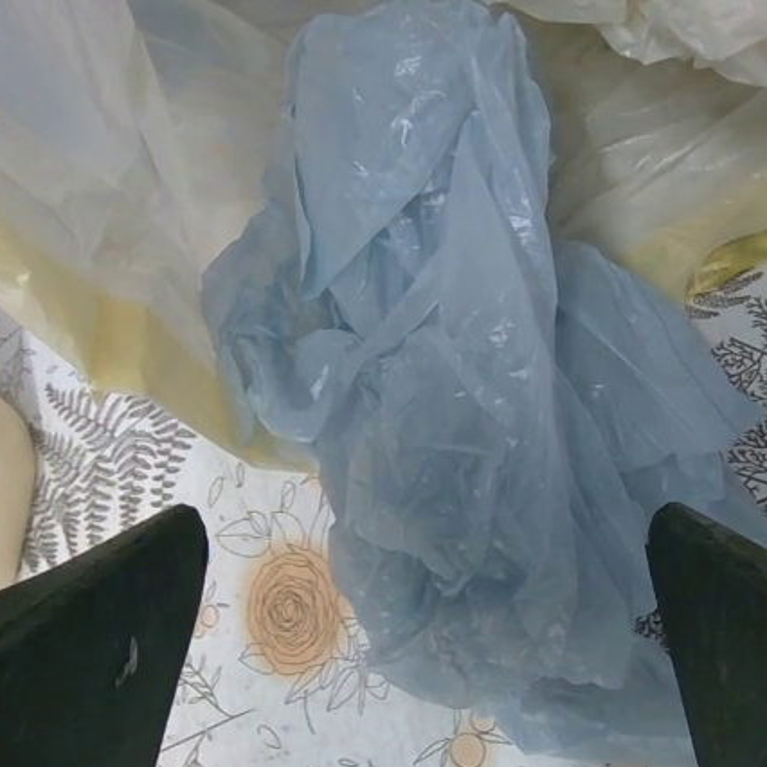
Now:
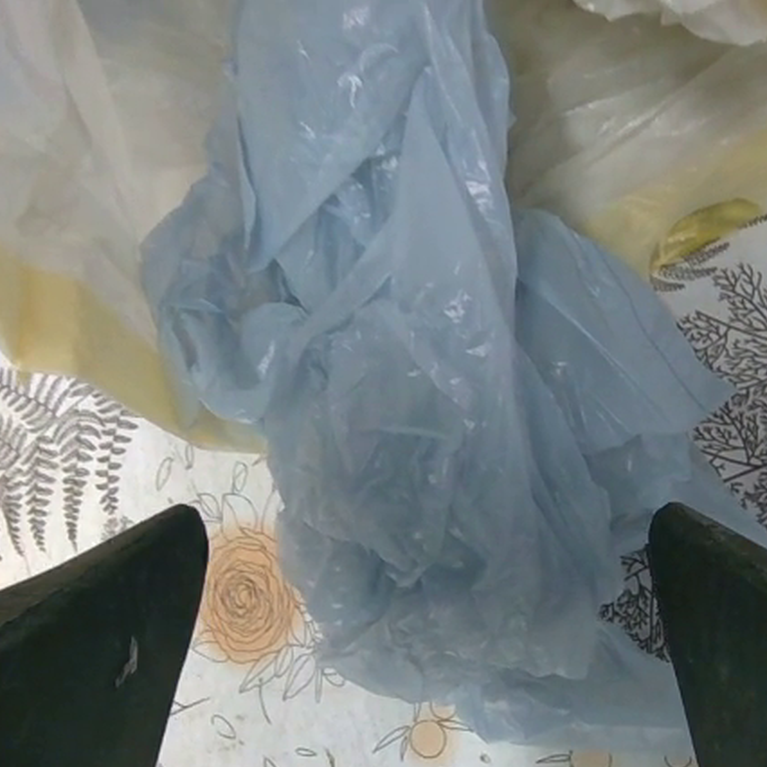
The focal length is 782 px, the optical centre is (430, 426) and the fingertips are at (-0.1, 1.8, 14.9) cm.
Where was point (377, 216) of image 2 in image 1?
[425, 249]
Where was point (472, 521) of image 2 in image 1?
[513, 533]
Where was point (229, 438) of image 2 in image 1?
[280, 458]
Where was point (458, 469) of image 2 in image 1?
[500, 483]
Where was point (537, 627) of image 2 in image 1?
[575, 635]
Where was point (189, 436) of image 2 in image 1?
[245, 455]
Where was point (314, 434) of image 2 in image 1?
[366, 451]
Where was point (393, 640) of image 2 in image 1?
[438, 647]
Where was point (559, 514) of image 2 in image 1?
[596, 528]
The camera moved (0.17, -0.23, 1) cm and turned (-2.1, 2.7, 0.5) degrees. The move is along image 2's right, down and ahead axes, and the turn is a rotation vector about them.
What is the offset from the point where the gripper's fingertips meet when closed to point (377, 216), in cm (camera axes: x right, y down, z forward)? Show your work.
Same point in image 1: (425, 249)
Lens distortion: small
Without the rotation = (425, 249) rotated by (2.1, -2.7, -0.5) degrees = (386, 219)
Disparity in x = 386 − 377 = 9 px, too small to triangulate
Estimated depth ≈ 16.4 cm
Right of the camera = (x − centre x) × depth / focal length = (377 − 430) × 16.4 / 782 = -1.1 cm
Down from the camera = (y − centre y) × depth / focal length = (216 − 426) × 16.4 / 782 = -4.4 cm
From the fingertips = (right, down, depth) − fingertips = (-1.1, -4.4, 16.4) − (-0.1, 1.8, 14.9) = (-1.0, -6.2, 1.5) cm
Would the fingertips close on that exact spot? no
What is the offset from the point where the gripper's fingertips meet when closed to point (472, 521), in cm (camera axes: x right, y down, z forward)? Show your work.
Same point in image 1: (513, 533)
Lens distortion: small
Without the rotation = (513, 533) rotated by (2.1, -2.7, -0.5) degrees = (476, 503)
Disparity in y = 503 − 521 = -18 px
Pixels from centre = 503 − 426 = 77 px
Depth = (focal length × move down − pixels from centre × move ahead) / disparity = (782 × (-0.23) − 77 × 1) / (-18) = (-179.86 − 77) / (-18) = -256.86 / (-18) = 14.3 cm
Right of the camera = (x − centre x) × depth / focal length = (472 − 430) × 14.3 / 782 = 0.8 cm
Down from the camera = (y − centre y) × depth / focal length = (521 − 426) × 14.3 / 782 = 1.7 cm
From the fingertips = (right, down, depth) − fingertips = (0.8, 1.7, 14.3) − (-0.1, 1.8, 14.9) = (0.9, -0.1, -0.6) cm
Would the fingertips close on that exact spot? yes
